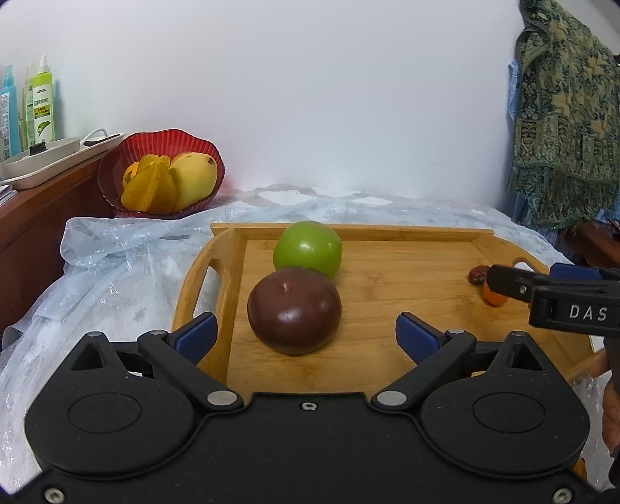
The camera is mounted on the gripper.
### What's the straight distance from the dark purple fruit at 295,310 over to the red bowl at 163,136 in cm? Answer in JSON.
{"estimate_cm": 46.7}

### What's the straight distance from the small dark red fruit at 477,274 over to the wooden tray at 407,271 in cm? Answer in JSON.
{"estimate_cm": 7.8}

### What's the straight distance from the spot at 343,44 over to the green fruit at 308,248 in cm? Answer in JSON.
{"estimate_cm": 48.2}

### What's the straight distance from the spot at 145,226 over to the spot at 138,97 in cm? Answer in JSON.
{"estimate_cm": 36.9}

### What's the straight distance from the spot at 443,304 over to the spot at 95,135 in cm? Answer in JSON.
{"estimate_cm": 69.5}

### What's the straight distance from the spot at 167,370 over to the spot at 443,116 in cm? Answer in JSON.
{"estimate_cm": 69.2}

### What distance separates the green fruit at 308,248 from the camera in cm? Answer in JSON.
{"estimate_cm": 22.8}

### Given 25 cm, is the red bowl at 163,136 nearer the camera than that? Answer in JSON.
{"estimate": false}

